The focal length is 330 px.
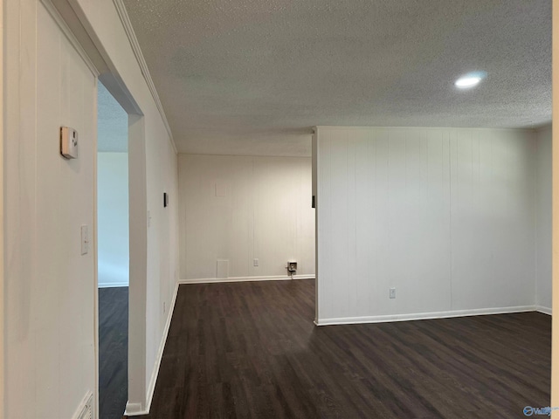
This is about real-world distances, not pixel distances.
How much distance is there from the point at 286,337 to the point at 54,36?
3259 mm

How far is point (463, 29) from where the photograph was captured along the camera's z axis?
5.87 ft

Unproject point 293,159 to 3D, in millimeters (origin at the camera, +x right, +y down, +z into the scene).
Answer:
(262, -974, 6492)

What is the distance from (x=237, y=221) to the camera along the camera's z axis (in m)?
6.28

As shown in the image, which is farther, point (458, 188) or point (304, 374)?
point (458, 188)

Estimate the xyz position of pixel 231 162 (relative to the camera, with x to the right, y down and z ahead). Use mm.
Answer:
(-908, -875, 6270)

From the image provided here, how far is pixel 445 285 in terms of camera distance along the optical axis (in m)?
4.26

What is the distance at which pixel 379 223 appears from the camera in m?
4.12

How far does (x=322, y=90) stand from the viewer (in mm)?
2738

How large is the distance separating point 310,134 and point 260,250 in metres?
2.72

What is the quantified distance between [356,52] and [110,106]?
7.95ft

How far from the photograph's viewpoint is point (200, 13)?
5.36ft

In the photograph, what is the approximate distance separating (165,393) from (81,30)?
2391mm

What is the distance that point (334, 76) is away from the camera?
2438 mm

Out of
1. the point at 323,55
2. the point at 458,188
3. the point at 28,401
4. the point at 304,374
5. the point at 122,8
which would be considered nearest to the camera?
the point at 28,401

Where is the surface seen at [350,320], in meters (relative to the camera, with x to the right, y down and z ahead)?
(0.86, 1.34, 4.03)

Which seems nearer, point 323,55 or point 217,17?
point 217,17

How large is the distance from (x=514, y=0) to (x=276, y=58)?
1.25 metres

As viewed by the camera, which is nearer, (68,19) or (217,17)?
(68,19)

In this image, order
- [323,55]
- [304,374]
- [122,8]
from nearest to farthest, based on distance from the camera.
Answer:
[122,8] < [323,55] < [304,374]

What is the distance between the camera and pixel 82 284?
1317 millimetres

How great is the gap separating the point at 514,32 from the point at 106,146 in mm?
5453

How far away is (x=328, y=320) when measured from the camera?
13.1ft
